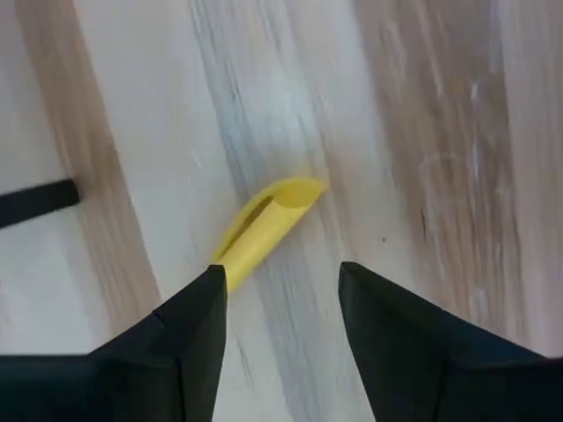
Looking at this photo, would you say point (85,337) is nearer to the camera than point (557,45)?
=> No.
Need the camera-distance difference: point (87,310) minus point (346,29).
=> ~4.8 cm.
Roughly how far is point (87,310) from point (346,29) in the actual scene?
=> ~16.2 cm.
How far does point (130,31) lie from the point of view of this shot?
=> ~13.7 cm.
